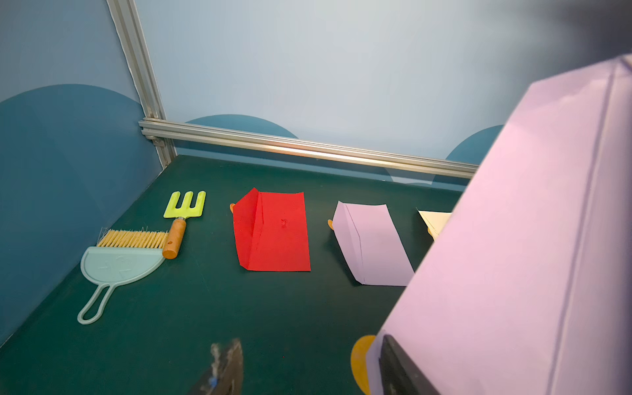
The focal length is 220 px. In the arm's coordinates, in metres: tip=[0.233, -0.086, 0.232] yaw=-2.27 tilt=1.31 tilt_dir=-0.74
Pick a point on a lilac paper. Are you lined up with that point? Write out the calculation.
Lilac paper: at (365, 231)
Spot straight below the gripper: below the image
Error right in the image ≈ 0.146 m
Error up in the image ≈ 0.290 m
Image right, in the arm's axes = (cos(yaw), sin(yaw)) = (cos(-2.27), sin(-2.27)) = (-0.644, -0.765)
Image up, in the arm's axes = (-sin(yaw), cos(yaw)) = (0.765, -0.644)
Move = error right · image right + error up · image up = 0.146 · (-0.644, -0.765) + 0.290 · (0.765, -0.644) = (0.128, -0.298) m
Target = tip + move = (0.233, -0.086) + (0.128, -0.298) = (0.361, -0.384) m
Distance to move = √(0.128² + (-0.298)²) = 0.324 m
Lined up (within 0.02 m)? 0.324 ≥ 0.02, so no
